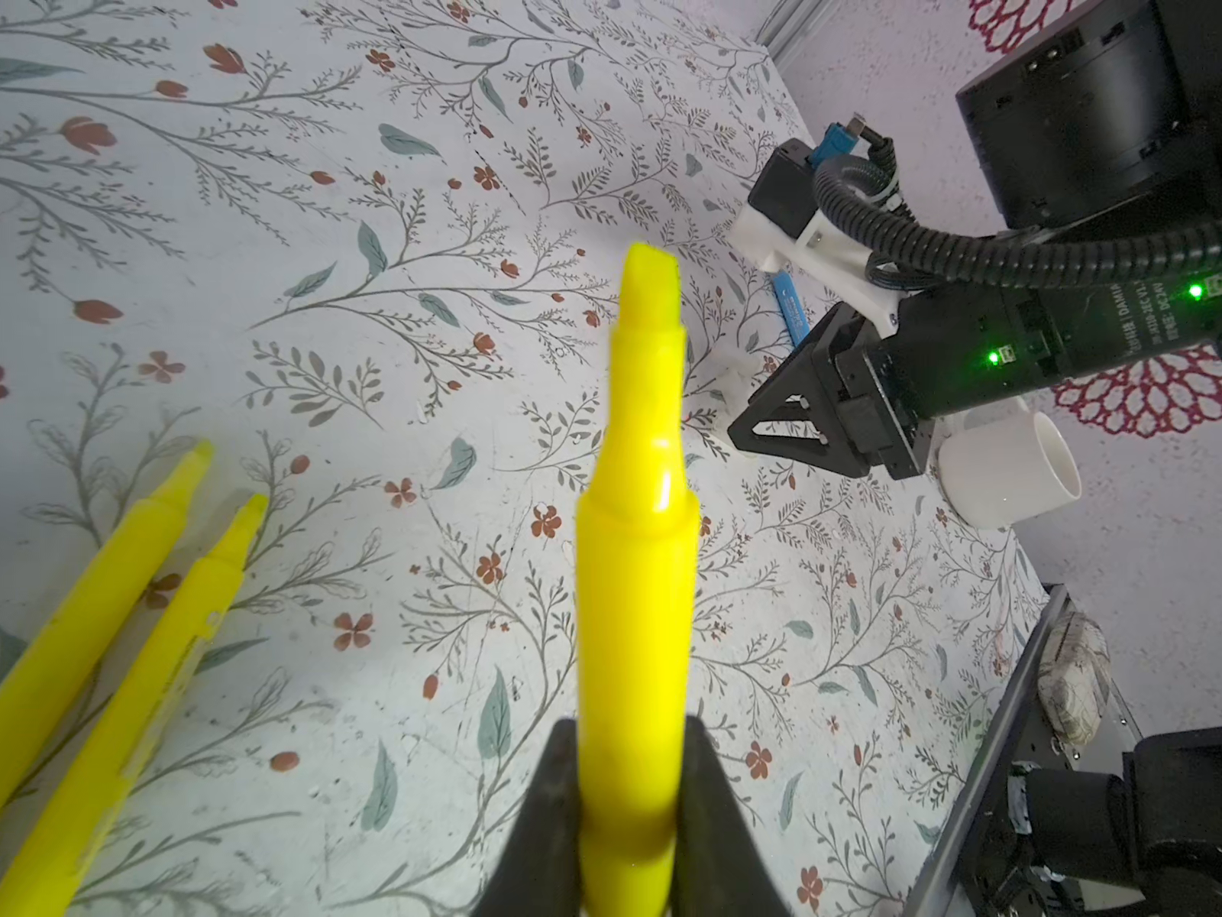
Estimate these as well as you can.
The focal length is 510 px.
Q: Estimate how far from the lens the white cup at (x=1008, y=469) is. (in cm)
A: About 46.7 centimeters.
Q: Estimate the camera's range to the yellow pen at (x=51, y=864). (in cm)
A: 12.5 centimeters.
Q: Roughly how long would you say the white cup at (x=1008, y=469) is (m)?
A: Somewhere around 0.130 meters.
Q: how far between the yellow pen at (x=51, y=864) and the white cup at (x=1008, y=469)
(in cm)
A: I'd say 59.5 centimeters.
